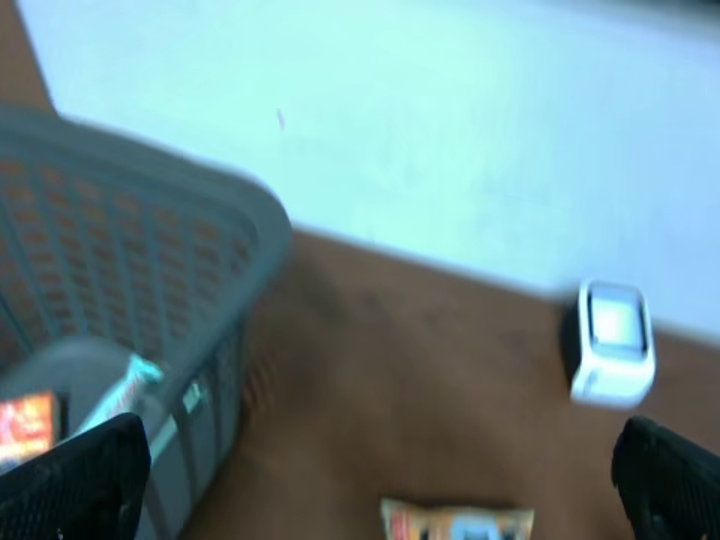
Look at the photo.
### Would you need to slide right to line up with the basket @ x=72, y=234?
no

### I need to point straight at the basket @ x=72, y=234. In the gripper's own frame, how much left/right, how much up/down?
The in-plane displacement from the gripper axis to the basket @ x=72, y=234 amounts to 10.2 inches left and 3.2 inches down.

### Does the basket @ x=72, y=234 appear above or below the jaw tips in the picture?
The basket @ x=72, y=234 appears above the jaw tips in the picture.

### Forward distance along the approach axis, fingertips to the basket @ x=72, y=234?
Projected onto the approach axis, the distance from the fingertips to the basket @ x=72, y=234 comes to 12.2 inches.

